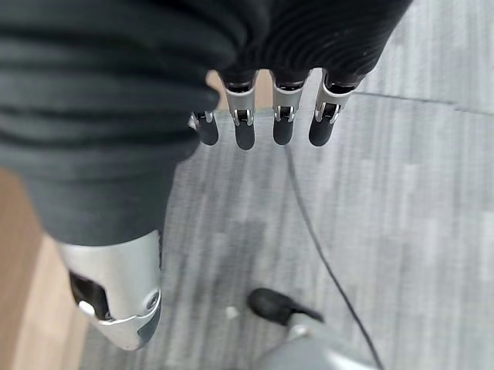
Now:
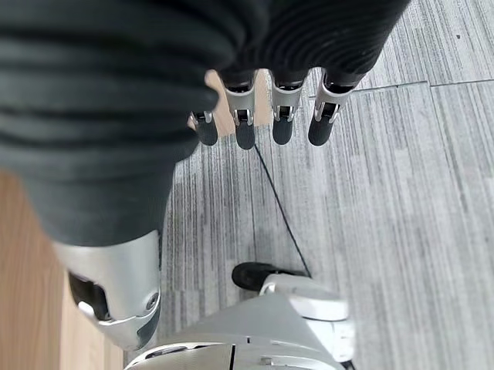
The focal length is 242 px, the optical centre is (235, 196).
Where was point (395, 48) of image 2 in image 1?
[432, 63]
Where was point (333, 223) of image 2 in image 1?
[328, 220]
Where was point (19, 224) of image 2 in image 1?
hidden
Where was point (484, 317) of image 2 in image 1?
[444, 339]
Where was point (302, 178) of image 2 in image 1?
[309, 169]
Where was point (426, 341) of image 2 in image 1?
[386, 348]
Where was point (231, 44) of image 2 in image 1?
on the gripper
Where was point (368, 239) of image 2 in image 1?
[357, 243]
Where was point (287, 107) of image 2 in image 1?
on the gripper
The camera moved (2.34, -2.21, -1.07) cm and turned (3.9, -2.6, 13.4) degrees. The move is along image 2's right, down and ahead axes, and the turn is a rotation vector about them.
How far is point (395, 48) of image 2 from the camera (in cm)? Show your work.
In image 1: (432, 63)
Lens distortion: small
With the camera's turn undone = (432, 63) rotated by (-3.9, 2.6, -13.4) degrees = (408, 37)
Disparity in x = 408 - 395 = 13 px
Pixels from centre = 408 - 235 = 173 px
Depth = (focal length · move right - pixels from centre · move ahead) / disparity = (242 · 2.34 - 173 · (-1.07)) / 13 = (566.28 - (-185.11)) / 13 = 751.39 / 13 = 57.8 cm
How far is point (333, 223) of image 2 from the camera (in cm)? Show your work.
In image 1: (328, 220)
Lens distortion: small
With the camera's turn undone = (328, 220) rotated by (-3.9, 2.6, -13.4) degrees = (346, 213)
Disparity in x = 346 - 333 = 13 px
Pixels from centre = 346 - 235 = 111 px
Depth = (focal length · move right - pixels from centre · move ahead) / disparity = (242 · 2.34 - 111 · (-1.07)) / 13 = (566.28 - (-118.77)) / 13 = 685.05 / 13 = 52.7 cm
